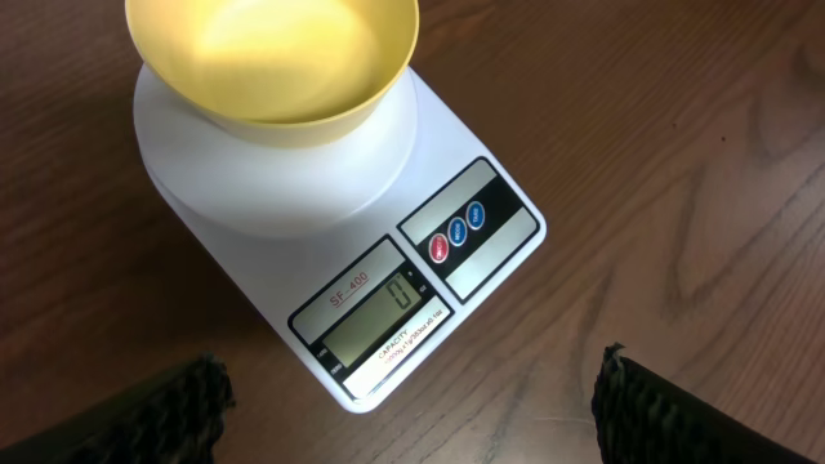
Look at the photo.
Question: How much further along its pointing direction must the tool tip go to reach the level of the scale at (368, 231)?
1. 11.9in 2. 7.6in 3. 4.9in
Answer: 3

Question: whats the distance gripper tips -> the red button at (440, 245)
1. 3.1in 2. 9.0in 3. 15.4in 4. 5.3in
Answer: 4

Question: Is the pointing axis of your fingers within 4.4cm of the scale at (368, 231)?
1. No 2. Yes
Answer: 2

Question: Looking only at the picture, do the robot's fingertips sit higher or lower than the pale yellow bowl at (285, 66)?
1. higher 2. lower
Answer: 2

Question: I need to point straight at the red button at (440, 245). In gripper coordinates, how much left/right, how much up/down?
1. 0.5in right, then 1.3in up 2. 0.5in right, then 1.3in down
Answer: 2

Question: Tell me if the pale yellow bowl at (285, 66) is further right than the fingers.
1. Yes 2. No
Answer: 2

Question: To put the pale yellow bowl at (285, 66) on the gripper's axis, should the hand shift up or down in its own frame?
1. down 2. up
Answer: 2

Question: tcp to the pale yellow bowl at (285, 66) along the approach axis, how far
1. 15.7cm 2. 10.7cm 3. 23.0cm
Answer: 1

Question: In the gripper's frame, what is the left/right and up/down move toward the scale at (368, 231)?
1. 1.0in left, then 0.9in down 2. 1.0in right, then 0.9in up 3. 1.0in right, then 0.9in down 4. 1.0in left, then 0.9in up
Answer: 1

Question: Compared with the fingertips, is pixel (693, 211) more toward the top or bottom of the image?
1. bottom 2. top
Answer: 2

